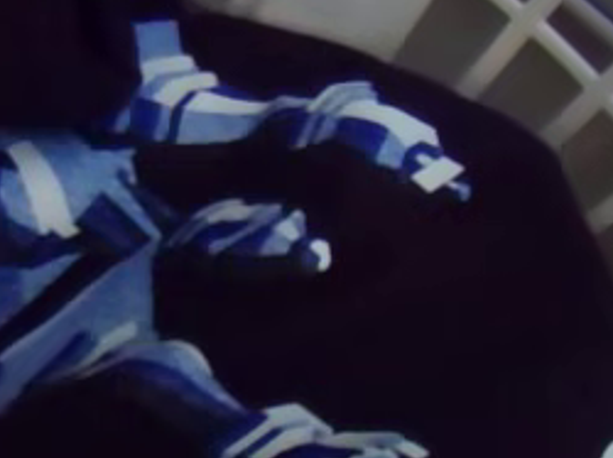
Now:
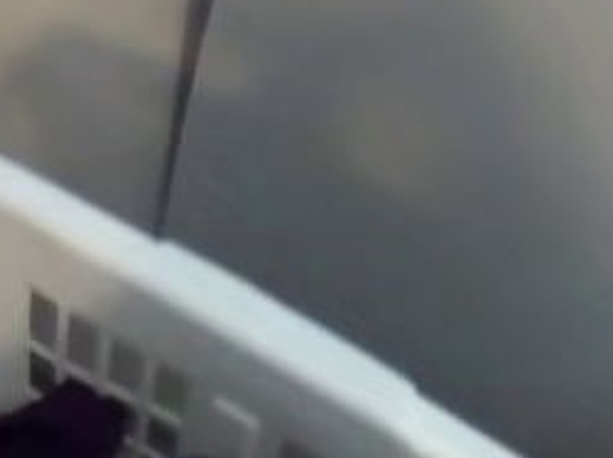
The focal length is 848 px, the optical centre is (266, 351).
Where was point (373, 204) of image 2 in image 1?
out of view
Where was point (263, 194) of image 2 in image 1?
out of view
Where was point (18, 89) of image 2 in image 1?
out of view
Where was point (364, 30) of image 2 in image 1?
out of view
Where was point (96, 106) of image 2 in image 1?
out of view
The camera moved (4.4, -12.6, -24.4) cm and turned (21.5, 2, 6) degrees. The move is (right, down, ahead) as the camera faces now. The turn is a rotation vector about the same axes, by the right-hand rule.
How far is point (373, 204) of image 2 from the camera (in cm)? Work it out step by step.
Same point in image 1: out of view, so can't triangulate
Depth ≈ 59.2 cm
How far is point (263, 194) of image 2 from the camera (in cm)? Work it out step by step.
Same point in image 1: out of view, so can't triangulate
Depth ≈ 64.9 cm
